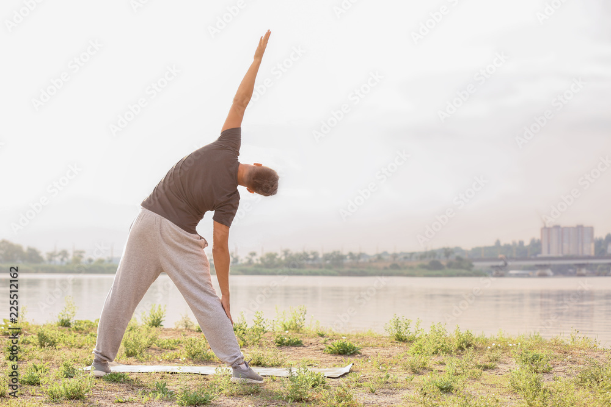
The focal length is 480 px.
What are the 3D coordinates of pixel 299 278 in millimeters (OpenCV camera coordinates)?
(-619, 7256, 46031)

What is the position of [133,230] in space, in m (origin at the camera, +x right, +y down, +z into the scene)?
(-1.36, 0.22, 3.78)

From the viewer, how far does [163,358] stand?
16.5 ft

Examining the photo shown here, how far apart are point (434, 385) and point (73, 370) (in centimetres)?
282

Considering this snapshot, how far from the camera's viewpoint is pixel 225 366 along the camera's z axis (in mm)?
4492

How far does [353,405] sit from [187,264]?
1626 mm

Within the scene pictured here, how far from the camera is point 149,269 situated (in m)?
3.79

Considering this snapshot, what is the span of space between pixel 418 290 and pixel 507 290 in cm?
450

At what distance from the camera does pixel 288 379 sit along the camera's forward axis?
12.3 ft

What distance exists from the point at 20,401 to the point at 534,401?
330 cm

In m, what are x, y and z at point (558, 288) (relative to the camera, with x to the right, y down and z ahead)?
(13.54, 4.54, 25.48)

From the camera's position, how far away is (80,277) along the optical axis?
38906mm

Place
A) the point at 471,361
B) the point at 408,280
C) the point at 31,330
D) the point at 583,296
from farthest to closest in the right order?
1. the point at 408,280
2. the point at 583,296
3. the point at 31,330
4. the point at 471,361

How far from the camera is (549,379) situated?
3.95m

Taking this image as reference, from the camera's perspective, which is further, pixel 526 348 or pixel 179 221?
pixel 526 348

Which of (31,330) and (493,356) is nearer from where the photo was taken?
(493,356)

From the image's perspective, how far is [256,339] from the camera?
19.4 ft

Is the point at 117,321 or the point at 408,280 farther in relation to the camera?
the point at 408,280

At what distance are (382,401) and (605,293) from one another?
21.3m

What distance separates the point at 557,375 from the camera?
4.09 meters

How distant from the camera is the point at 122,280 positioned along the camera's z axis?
3781mm

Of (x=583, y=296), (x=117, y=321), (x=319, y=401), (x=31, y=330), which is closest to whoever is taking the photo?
(x=319, y=401)

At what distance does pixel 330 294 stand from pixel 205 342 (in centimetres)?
1313
